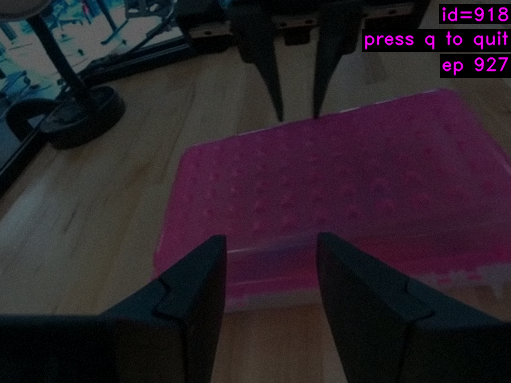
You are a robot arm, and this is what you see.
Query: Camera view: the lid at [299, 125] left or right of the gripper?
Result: right
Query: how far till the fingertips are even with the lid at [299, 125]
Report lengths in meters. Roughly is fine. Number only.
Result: 0.16
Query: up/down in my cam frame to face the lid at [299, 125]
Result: up
